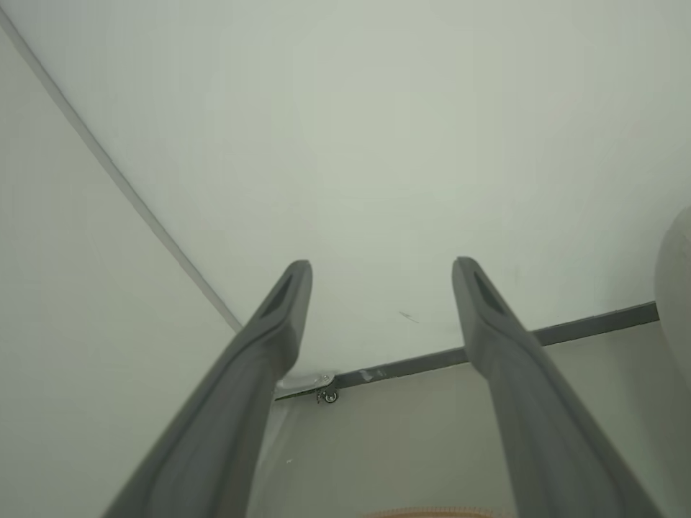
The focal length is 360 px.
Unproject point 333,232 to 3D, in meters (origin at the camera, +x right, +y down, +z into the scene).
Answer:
(-0.027, -0.059, 0.828)

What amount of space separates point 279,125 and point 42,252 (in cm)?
54.0

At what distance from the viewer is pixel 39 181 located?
2.559 feet

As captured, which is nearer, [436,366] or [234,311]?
[436,366]

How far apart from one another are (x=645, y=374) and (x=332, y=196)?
700 mm

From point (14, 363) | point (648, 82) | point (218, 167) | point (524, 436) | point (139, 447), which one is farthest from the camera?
point (218, 167)

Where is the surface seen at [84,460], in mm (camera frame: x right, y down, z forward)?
(-488, 375, 649)

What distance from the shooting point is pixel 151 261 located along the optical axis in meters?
0.930

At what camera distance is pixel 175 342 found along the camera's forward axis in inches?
35.15

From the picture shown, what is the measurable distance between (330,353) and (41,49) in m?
1.002

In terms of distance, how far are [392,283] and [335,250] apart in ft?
0.512

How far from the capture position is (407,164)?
69.8cm

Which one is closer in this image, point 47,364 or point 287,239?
point 47,364

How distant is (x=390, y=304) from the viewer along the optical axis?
877 millimetres

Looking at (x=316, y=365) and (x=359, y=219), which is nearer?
(x=359, y=219)

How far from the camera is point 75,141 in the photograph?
0.883 m

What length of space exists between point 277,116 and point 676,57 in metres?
0.656

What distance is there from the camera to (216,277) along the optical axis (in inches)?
40.33

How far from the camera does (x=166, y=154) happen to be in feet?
2.863

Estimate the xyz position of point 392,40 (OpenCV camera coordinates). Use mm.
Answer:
(78, -356, 606)

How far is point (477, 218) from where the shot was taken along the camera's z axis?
0.702 meters

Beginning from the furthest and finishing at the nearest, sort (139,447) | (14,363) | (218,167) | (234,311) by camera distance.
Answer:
(234,311) → (218,167) → (139,447) → (14,363)

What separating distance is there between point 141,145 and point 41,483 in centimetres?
71.5
